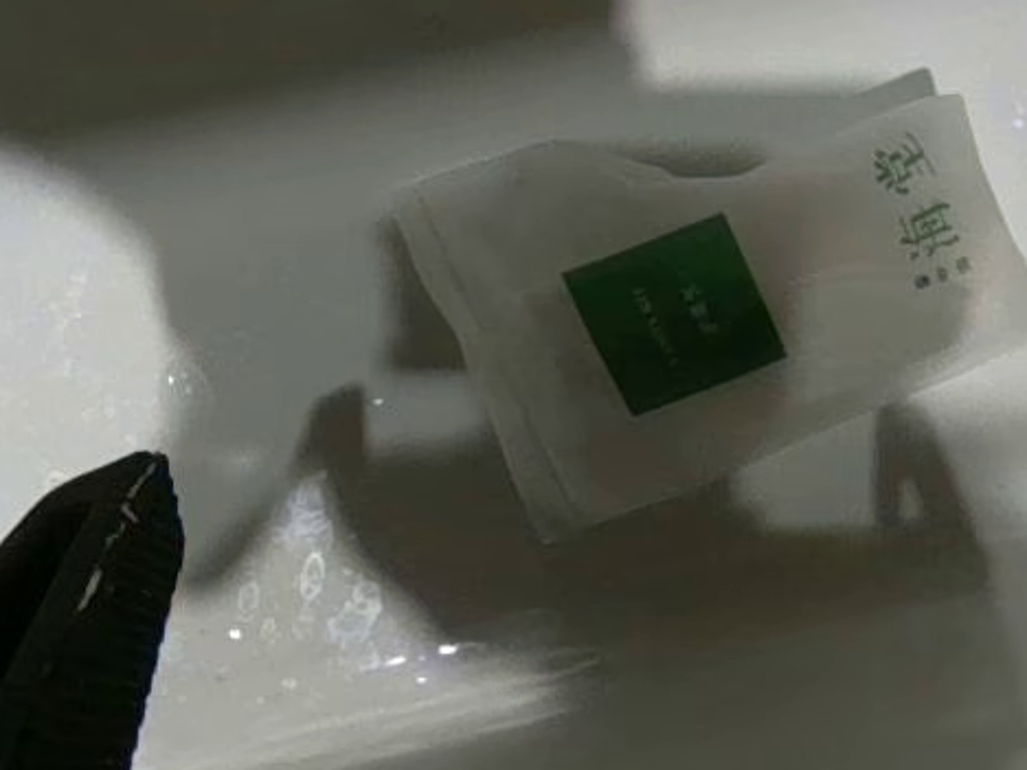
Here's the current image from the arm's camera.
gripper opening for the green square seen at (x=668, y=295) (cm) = 3
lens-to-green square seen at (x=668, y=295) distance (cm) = 23
